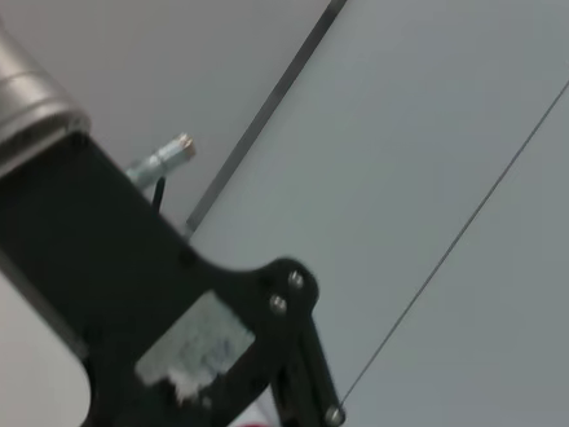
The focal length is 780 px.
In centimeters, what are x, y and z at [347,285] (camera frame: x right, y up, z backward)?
(6.8, -7.8, -84.9)

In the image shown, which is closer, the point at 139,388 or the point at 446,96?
the point at 139,388

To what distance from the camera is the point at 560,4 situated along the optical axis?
0.768m

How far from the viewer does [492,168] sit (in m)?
0.766

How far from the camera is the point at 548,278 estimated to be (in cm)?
69.6

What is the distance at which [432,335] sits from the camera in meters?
0.759

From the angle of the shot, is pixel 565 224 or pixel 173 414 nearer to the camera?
pixel 173 414

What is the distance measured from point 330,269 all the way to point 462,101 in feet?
0.749

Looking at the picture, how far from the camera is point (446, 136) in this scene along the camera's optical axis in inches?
32.10

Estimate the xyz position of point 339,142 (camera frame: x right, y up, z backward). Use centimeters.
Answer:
(6.4, 8.3, -92.2)

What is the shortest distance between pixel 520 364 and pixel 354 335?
0.185 m

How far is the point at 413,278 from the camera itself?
791 mm

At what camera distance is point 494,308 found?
2.373 ft

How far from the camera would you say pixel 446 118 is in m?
0.822

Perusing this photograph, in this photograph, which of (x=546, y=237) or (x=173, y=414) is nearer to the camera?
(x=173, y=414)

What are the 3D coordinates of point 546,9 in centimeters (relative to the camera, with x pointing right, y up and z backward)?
(25.3, 19.7, -77.8)

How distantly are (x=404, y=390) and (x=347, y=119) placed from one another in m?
0.328

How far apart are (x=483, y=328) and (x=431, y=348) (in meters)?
0.057

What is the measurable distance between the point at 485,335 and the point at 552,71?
0.840ft

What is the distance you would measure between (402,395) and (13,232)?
0.600m

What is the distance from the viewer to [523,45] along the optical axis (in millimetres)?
784
